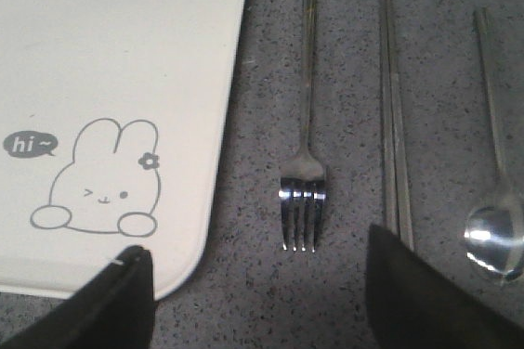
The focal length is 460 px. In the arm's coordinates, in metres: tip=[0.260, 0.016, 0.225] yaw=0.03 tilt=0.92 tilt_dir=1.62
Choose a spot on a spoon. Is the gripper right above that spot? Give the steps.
Spoon: at (503, 239)
Where the gripper would land: (272, 348)
Error right in the picture ≈ 0.117 m
Error up in the picture ≈ 0.050 m
Picture right, in the arm's axes = (cos(yaw), sin(yaw)) = (cos(0.03), sin(0.03)) = (1.000, 0.030)
Picture up, in the arm's axes = (-sin(yaw), cos(yaw)) = (-0.030, 1.000)
Move = error right · picture right + error up · picture up = 0.117 · (1.000, 0.030) + 0.050 · (-0.030, 1.000) = (0.116, 0.054) m
Goal = tip + move = (0.260, 0.016) + (0.116, 0.054) = (0.376, 0.070) m
Length of the move = √(0.116² + 0.054²) = 0.128 m
Lined up (within 0.02 m)? 0.128 ≥ 0.02, so no
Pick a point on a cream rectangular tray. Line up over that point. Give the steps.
Cream rectangular tray: at (98, 44)
Where the gripper would land: (272, 348)
Error right in the picture ≈ -0.108 m
Error up in the picture ≈ 0.186 m
Picture right, in the arm's axes = (cos(yaw), sin(yaw)) = (cos(0.03), sin(0.03)) = (1.000, 0.030)
Picture up, in the arm's axes = (-sin(yaw), cos(yaw)) = (-0.030, 1.000)
Move = error right · picture right + error up · picture up = -0.108 · (1.000, 0.030) + 0.186 · (-0.030, 1.000) = (-0.114, 0.183) m
Goal = tip + move = (0.260, 0.016) + (-0.114, 0.183) = (0.146, 0.199) m
Length of the move = √((-0.114)² + 0.183²) = 0.216 m
Already lined up (within 0.02 m)? 0.216 ≥ 0.02, so no
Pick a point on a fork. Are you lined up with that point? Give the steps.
Fork: at (303, 193)
Where the gripper would land: (272, 348)
Error right in the picture ≈ 0.018 m
Error up in the picture ≈ 0.074 m
Picture right, in the arm's axes = (cos(yaw), sin(yaw)) = (cos(0.03), sin(0.03)) = (1.000, 0.030)
Picture up, in the arm's axes = (-sin(yaw), cos(yaw)) = (-0.030, 1.000)
Move = error right · picture right + error up · picture up = 0.018 · (1.000, 0.030) + 0.074 · (-0.030, 1.000) = (0.016, 0.075) m
Goal = tip + move = (0.260, 0.016) + (0.016, 0.075) = (0.276, 0.091) m
Length of the move = √(0.016² + 0.075²) = 0.077 m
Lined up (within 0.02 m)? 0.077 ≥ 0.02, so no
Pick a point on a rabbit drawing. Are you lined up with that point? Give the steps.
Rabbit drawing: at (106, 192)
Where the gripper would land: (272, 348)
Error right in the picture ≈ -0.089 m
Error up in the picture ≈ 0.079 m
Picture right, in the arm's axes = (cos(yaw), sin(yaw)) = (cos(0.03), sin(0.03)) = (1.000, 0.030)
Picture up, in the arm's axes = (-sin(yaw), cos(yaw)) = (-0.030, 1.000)
Move = error right · picture right + error up · picture up = -0.089 · (1.000, 0.030) + 0.079 · (-0.030, 1.000) = (-0.091, 0.076) m
Goal = tip + move = (0.260, 0.016) + (-0.091, 0.076) = (0.169, 0.092) m
Length of the move = √((-0.091)² + 0.076²) = 0.119 m
Lined up (within 0.02 m)? 0.119 ≥ 0.02, so no
